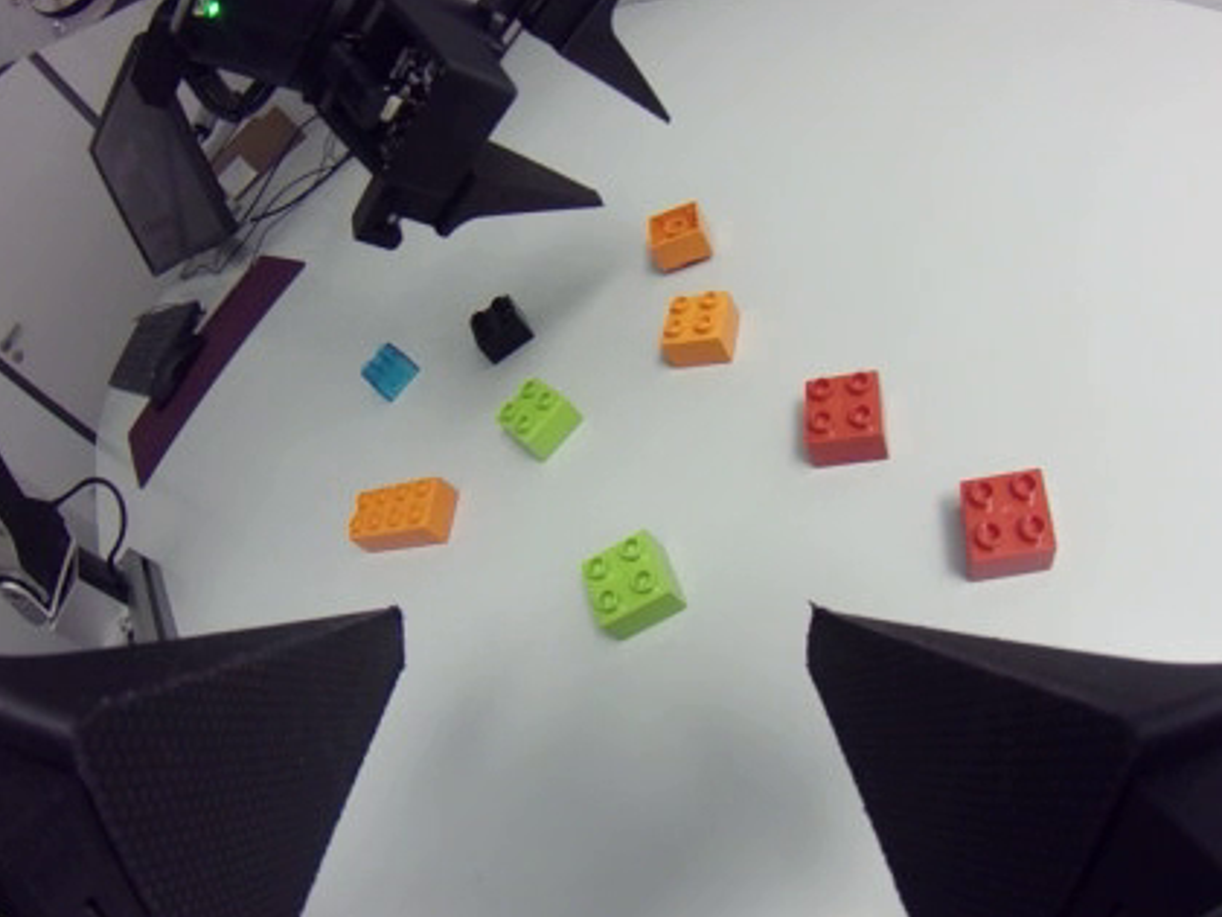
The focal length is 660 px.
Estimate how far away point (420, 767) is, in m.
0.274
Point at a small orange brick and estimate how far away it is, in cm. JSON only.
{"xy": [402, 513], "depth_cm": 34.3}
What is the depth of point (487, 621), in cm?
30.2
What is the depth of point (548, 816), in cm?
23.4
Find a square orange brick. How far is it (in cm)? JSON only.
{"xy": [676, 228], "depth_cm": 36.0}
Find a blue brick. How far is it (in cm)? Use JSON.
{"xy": [391, 371], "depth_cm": 43.7}
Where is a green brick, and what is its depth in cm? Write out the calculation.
Pixel: (629, 580)
Endpoints: (611, 549), (649, 625)
Size in the image = sqrt((649 - 611)^2 + (625 - 549)^2) = 85 px
True size ≈ 3.4 cm
Distance from the camera = focal length * true size / size in the image = 660 * 3.4 / 85 = 26.4 cm
